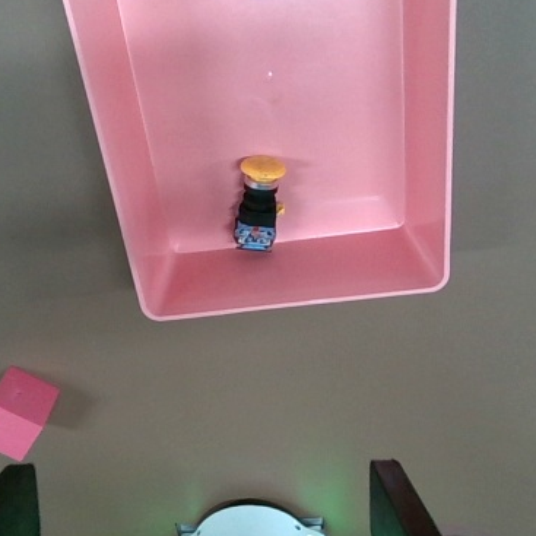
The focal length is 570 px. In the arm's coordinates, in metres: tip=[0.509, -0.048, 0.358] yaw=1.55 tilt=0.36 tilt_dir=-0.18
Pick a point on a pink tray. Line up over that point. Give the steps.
Pink tray: at (288, 35)
Spot straight below the gripper: (248, 142)
Gap right in the image ≈ 0.032 m
Gap up in the image ≈ 0.086 m
Image right, in the arm's axes = (cos(yaw), sin(yaw)) = (cos(1.55), sin(1.55)) = (0.021, 1.000)
Image up, in the arm's axes = (-sin(yaw), cos(yaw)) = (-1.000, 0.021)
Move = gap right * image right + gap up * image up = 0.032 * (0.021, 1.000) + 0.086 * (-1.000, 0.021) = (-0.085, 0.034) m
Goal = tip + move = (0.509, -0.048) + (-0.085, 0.034) = (0.424, -0.014) m
Distance to move = sqrt((-0.085)^2 + 0.034^2) = 0.092 m
Lined up to begin with (within 0.02 m)? 0.092 >= 0.02, so no
